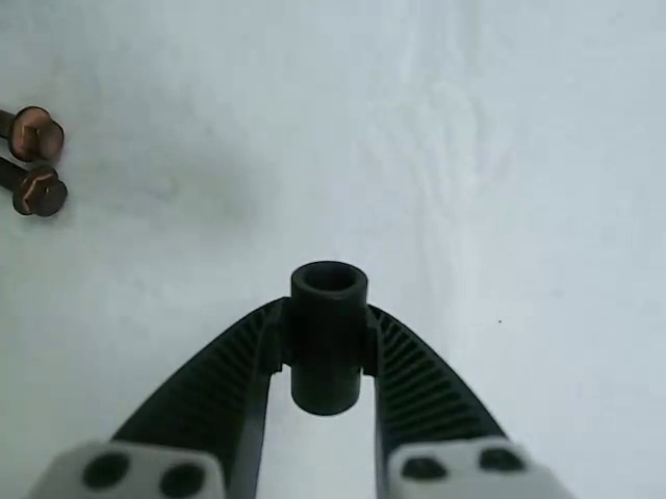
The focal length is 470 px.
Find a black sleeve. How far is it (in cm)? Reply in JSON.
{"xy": [327, 338], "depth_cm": 11.9}
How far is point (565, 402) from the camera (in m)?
0.205
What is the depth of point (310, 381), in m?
0.126
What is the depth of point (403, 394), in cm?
9.6
